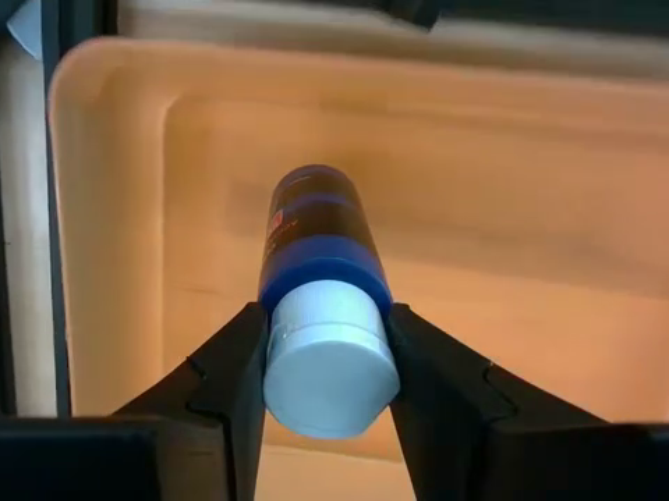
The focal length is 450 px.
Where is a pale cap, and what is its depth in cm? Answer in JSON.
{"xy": [331, 359], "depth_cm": 8.1}
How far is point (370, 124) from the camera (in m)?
0.178
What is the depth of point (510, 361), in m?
0.202
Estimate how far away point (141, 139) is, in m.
0.187
